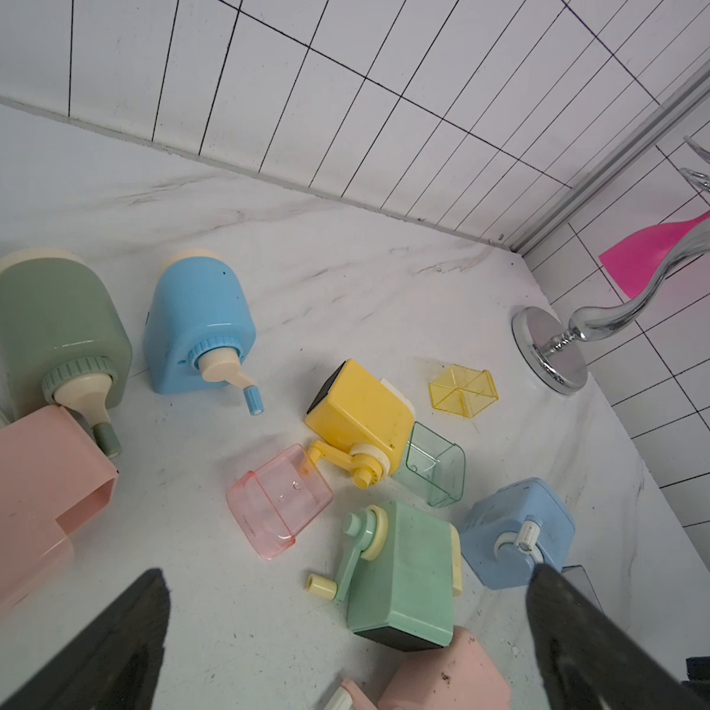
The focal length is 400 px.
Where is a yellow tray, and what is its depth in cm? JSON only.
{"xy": [463, 391], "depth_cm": 42.4}
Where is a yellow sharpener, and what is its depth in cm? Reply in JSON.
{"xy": [358, 406], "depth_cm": 32.4}
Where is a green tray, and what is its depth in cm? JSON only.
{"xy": [432, 463], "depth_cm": 38.7}
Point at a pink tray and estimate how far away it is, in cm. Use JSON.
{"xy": [278, 500], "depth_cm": 26.8}
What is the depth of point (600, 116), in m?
0.608
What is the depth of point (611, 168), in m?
0.695
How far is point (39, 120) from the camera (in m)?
0.353
